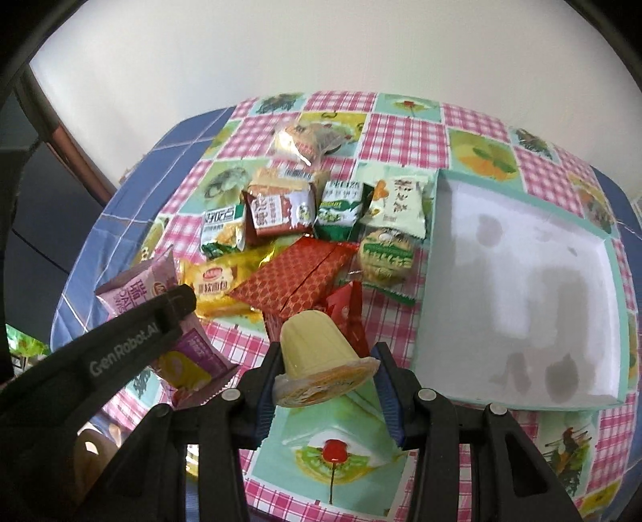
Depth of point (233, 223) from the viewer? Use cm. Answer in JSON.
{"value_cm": 24.6}
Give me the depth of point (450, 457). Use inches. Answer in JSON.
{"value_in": 1.8}
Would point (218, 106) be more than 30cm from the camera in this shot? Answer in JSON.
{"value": true}
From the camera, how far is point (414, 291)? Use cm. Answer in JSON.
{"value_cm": 21.3}
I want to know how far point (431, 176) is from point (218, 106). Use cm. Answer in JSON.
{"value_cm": 56.4}
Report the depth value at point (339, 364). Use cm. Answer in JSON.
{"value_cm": 9.1}
